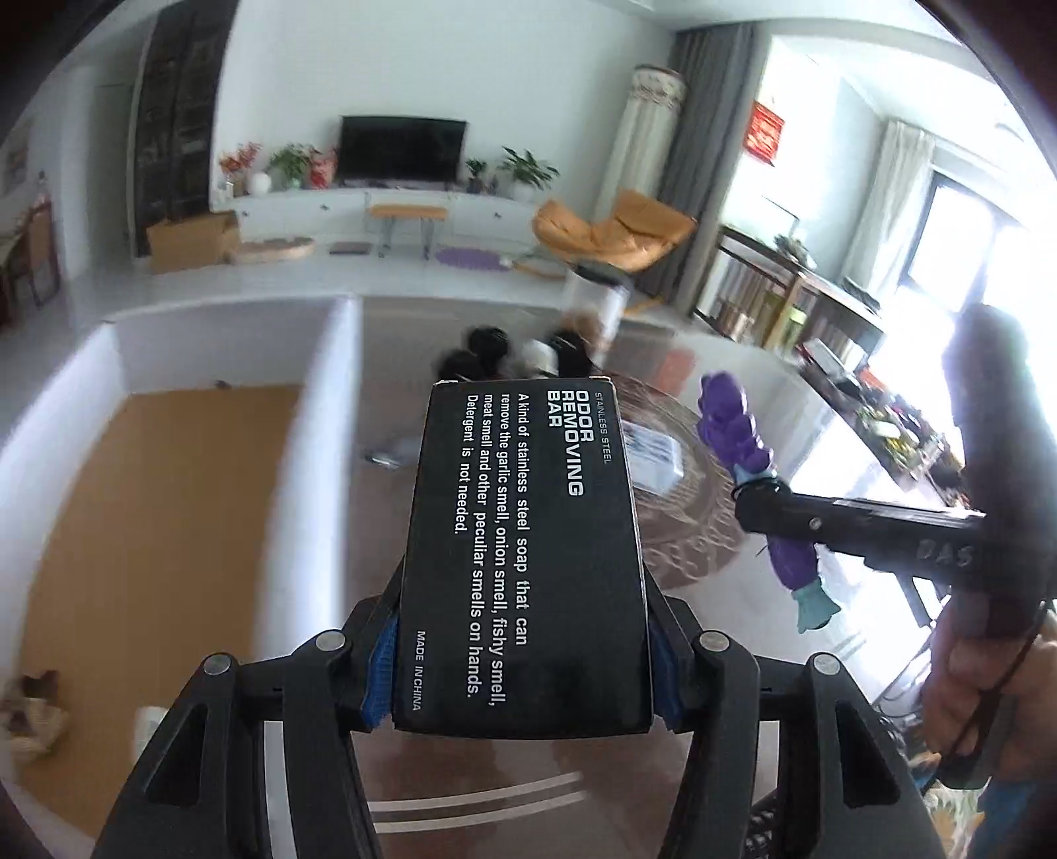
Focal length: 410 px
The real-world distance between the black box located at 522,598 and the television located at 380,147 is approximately 3.021 m.
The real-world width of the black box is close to 0.059 m.
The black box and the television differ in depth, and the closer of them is the black box.
